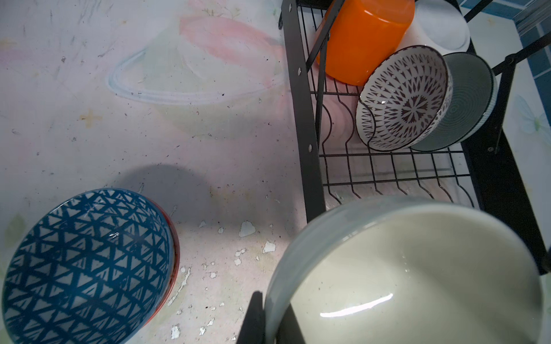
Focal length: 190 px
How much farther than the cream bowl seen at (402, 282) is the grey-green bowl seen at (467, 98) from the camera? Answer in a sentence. Subtracting the depth of the cream bowl seen at (402, 282) from that of the grey-green bowl seen at (467, 98) gives 9.2 centimetres.
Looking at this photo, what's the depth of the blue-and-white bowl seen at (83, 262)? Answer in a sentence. Relative to the camera, the blue-and-white bowl seen at (83, 262) sits at a depth of 18.0 centimetres.
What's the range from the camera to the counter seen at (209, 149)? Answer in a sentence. The distance from the camera to the counter seen at (209, 149) is 25.4 centimetres.
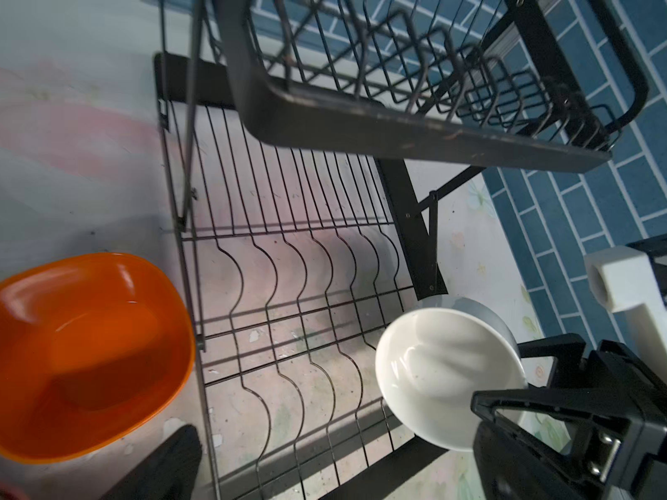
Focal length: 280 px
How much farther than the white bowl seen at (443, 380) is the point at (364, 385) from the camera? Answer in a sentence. Subtracting the depth of the white bowl seen at (443, 380) from that of the point at (364, 385) gives 7.8 centimetres.
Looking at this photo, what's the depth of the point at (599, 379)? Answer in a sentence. Relative to the camera, the point at (599, 379) sits at a depth of 17.8 centimetres.
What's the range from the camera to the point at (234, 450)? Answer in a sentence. The distance from the camera to the point at (234, 450) is 24.4 centimetres.
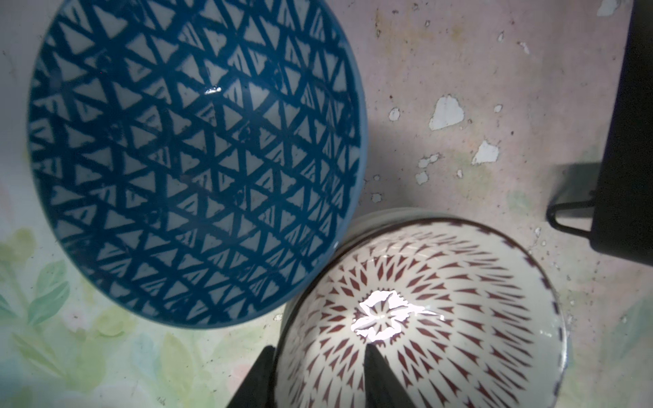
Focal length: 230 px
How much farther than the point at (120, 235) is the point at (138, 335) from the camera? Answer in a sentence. Subtracting the depth of the point at (120, 235) from that of the point at (138, 335) gives 7.3 centimetres.
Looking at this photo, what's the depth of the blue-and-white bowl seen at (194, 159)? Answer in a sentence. Relative to the camera, the blue-and-white bowl seen at (194, 159) sits at a depth of 11.9 centimetres.
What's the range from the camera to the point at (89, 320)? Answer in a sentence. The distance from the camera to the point at (89, 320) is 16.5 centimetres.
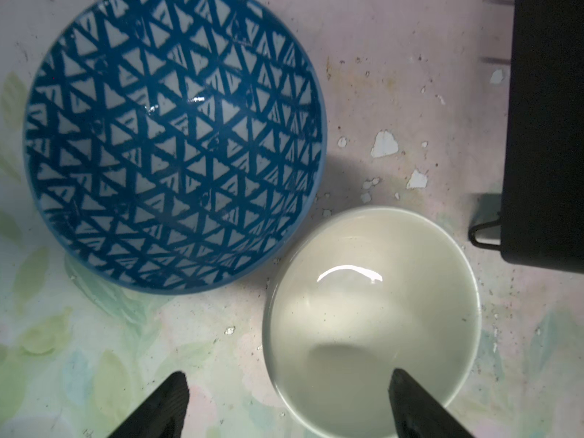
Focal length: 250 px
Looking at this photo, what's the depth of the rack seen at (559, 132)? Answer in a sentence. Relative to the camera, the rack seen at (559, 132) sits at a depth of 13.8 centimetres.
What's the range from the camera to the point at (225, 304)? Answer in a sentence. The distance from the camera to the point at (225, 304) is 16.9 centimetres.
